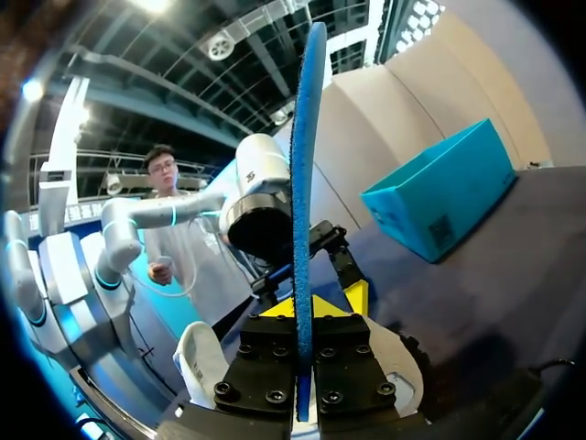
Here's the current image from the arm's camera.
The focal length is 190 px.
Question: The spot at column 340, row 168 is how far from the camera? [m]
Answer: That's 1.74 meters.

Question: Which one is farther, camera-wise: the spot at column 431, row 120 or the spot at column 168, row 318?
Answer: The more distant is the spot at column 168, row 318.

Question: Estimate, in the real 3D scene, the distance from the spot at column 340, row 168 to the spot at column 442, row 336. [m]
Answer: Approximately 1.74 meters.

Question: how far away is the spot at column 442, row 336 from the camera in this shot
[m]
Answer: Close to 0.14 meters.

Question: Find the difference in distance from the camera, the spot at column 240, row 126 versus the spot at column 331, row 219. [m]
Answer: The spot at column 240, row 126 sits 4.01 meters further back.

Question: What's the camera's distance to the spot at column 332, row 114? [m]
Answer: Its depth is about 1.54 meters.

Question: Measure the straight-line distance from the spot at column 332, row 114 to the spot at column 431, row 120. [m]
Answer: It comes to 1.07 meters.

